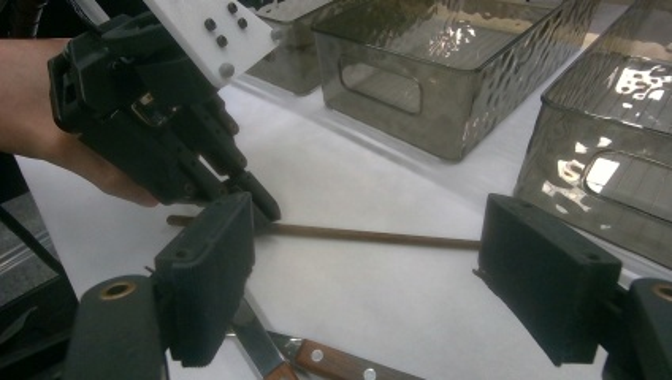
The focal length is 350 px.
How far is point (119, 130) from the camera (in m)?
0.15
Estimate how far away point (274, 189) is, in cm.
26.8
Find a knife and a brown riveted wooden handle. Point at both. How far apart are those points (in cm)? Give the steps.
Knife: at (270, 352), depth ~ 17.4 cm
Brown riveted wooden handle: at (327, 361), depth ~ 16.5 cm
Difference across the image ~ 2.9 cm
Depth difference = 17.4 - 16.5 = 0.9 cm
Total distance = sqrt(difference across the image**2 + depth difference**2) = sqrt(2.9**2 + 0.9**2) = 3.0 cm
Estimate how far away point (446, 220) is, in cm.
22.9
